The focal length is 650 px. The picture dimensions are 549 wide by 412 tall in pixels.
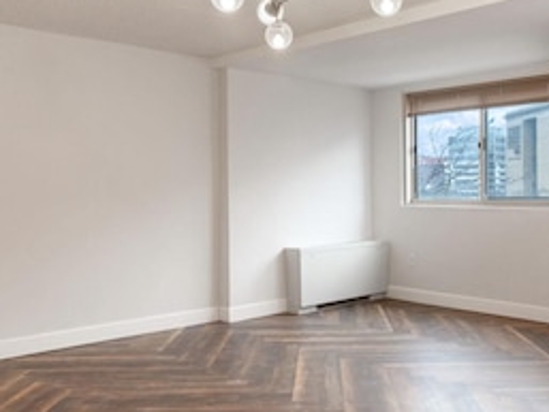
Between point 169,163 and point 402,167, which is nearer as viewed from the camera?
point 169,163

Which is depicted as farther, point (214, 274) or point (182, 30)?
point (214, 274)

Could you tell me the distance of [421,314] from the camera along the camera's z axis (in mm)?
5953

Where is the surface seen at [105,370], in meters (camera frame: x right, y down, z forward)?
(-1.10, 1.09, 4.48)

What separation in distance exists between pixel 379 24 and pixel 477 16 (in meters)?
0.70

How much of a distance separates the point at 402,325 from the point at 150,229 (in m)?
2.31

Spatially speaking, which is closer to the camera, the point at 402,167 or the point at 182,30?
the point at 182,30

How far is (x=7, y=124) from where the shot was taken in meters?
4.89

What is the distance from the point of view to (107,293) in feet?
17.7

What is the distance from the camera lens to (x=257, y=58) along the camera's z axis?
18.3ft

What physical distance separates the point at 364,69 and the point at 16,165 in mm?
3050

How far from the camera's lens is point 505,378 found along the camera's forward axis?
3905mm

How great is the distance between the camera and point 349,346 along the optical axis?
486cm

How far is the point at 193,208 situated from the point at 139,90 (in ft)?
3.68

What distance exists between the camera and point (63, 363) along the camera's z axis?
4.69 meters

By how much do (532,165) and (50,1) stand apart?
4184 millimetres

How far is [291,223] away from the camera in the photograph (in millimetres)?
6401

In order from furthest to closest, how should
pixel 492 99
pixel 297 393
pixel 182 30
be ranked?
pixel 492 99
pixel 182 30
pixel 297 393

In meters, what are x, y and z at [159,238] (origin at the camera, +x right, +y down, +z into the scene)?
(-0.96, 0.27, 5.68)

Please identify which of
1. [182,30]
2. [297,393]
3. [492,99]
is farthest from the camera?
[492,99]

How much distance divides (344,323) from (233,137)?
6.42 ft

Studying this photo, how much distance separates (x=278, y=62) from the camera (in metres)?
5.77

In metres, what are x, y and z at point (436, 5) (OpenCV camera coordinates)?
(1.04, -1.28, 3.99)
